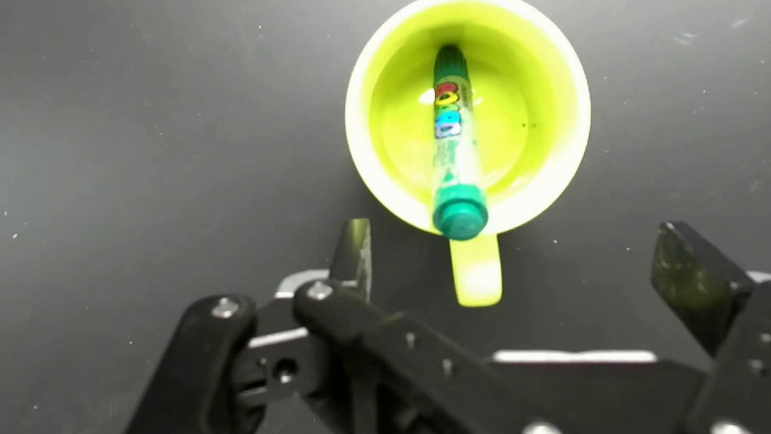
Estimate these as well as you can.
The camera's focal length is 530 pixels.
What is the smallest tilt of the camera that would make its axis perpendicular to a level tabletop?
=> 9 deg
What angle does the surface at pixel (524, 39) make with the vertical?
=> 2 deg
